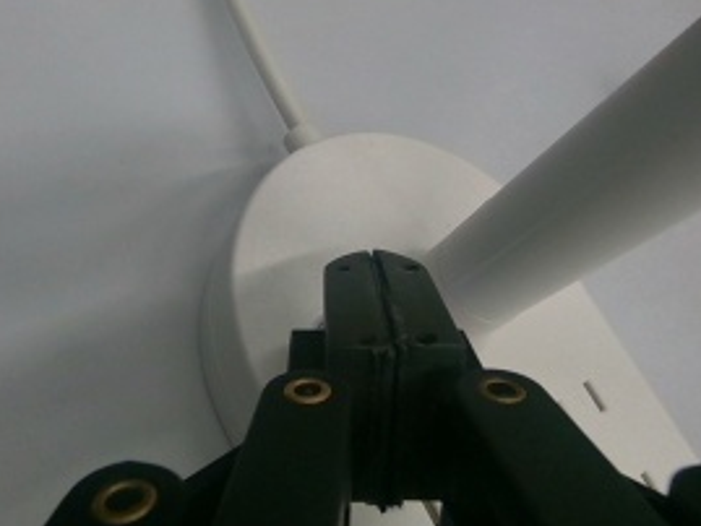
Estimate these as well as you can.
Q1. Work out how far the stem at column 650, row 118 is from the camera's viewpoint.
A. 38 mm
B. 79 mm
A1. B.

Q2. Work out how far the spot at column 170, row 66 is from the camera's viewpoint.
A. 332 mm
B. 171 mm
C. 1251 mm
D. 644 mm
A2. B.

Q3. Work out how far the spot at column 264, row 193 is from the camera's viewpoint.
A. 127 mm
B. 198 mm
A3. A.

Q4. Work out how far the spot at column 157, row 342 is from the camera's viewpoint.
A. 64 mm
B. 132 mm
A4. B.

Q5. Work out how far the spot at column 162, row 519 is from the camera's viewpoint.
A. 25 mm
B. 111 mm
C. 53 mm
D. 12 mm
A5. C.

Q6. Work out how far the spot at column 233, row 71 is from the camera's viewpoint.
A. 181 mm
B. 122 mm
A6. A.

